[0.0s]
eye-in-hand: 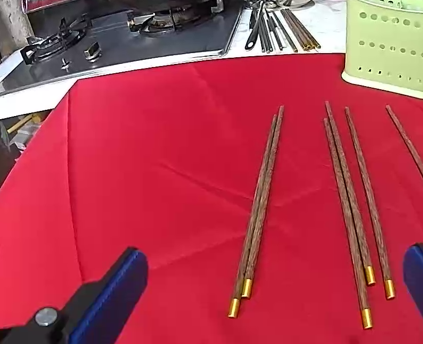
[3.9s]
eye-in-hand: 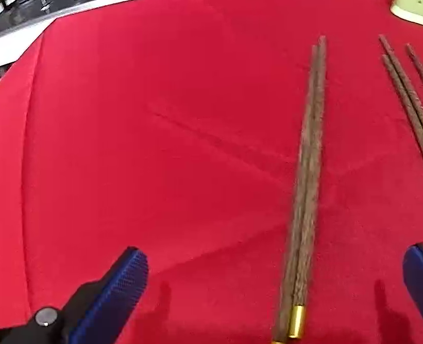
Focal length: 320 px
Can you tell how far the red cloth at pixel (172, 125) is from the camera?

About 22.9 centimetres

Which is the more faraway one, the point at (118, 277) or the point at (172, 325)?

The point at (172, 325)

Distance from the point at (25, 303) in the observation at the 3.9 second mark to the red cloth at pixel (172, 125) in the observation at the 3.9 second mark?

About 16.1 centimetres

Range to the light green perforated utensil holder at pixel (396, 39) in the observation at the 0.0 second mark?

About 33.0 centimetres

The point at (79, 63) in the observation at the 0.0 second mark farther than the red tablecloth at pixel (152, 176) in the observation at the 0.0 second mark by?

About 30.0 centimetres

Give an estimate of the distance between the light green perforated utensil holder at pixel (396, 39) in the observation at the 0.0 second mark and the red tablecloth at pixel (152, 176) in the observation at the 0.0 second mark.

About 34.8 centimetres

